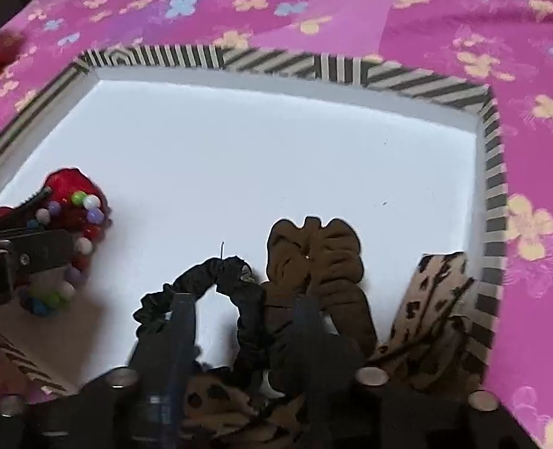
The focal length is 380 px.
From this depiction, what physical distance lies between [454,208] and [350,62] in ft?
0.35

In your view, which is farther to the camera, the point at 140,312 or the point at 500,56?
the point at 500,56

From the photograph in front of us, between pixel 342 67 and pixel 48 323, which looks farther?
pixel 342 67

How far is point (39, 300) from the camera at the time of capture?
0.555 ft

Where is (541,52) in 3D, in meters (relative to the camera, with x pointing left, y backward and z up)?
(-0.260, -0.267, 0.159)

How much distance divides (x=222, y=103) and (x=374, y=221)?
140 millimetres

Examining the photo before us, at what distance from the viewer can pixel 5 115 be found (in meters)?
0.33

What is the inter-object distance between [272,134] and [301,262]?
4.15 inches

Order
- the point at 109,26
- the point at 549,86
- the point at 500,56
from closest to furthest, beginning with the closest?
the point at 549,86 < the point at 500,56 < the point at 109,26

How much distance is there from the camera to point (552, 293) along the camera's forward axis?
15.0 cm

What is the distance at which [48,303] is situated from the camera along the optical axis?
0.17 metres

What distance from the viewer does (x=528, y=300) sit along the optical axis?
0.495 feet

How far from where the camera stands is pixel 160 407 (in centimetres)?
7.1

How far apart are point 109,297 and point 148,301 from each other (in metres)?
0.03

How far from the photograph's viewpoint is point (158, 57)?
0.26 meters

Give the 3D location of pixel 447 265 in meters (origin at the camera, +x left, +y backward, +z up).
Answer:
(-0.065, -0.132, -0.016)

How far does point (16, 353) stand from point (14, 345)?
0.03 metres

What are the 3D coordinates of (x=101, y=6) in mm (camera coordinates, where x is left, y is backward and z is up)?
(274, -483, 353)

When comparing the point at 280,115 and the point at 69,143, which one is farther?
the point at 69,143

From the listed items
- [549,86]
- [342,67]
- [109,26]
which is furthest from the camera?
[109,26]

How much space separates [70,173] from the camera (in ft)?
0.70

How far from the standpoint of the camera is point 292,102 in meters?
0.25

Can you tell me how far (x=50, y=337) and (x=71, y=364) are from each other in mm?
22
